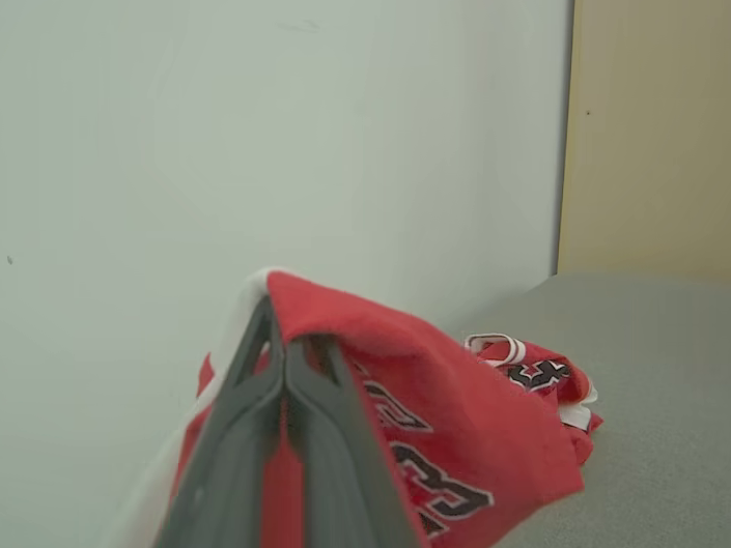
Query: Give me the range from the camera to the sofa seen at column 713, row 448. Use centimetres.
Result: 58.6 centimetres.
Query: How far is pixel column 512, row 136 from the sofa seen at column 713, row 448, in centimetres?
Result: 86.5 centimetres.
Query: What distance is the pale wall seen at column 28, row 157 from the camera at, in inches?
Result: 16.7 inches.
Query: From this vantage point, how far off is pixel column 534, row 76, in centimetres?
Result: 133.3 centimetres.
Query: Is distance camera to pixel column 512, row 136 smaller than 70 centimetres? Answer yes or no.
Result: No.
